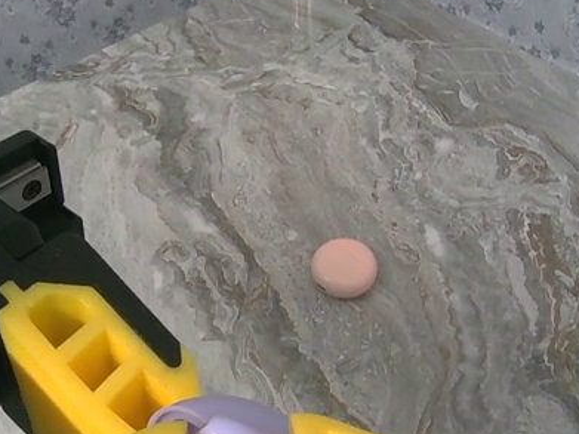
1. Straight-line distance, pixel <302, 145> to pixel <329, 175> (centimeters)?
Approx. 4.6 cm.
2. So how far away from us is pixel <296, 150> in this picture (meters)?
Approx. 0.548 m.
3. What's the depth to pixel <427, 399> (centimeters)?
Approx. 39.5 cm.
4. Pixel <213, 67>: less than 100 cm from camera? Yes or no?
Yes.
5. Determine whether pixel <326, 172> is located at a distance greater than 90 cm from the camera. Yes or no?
No.
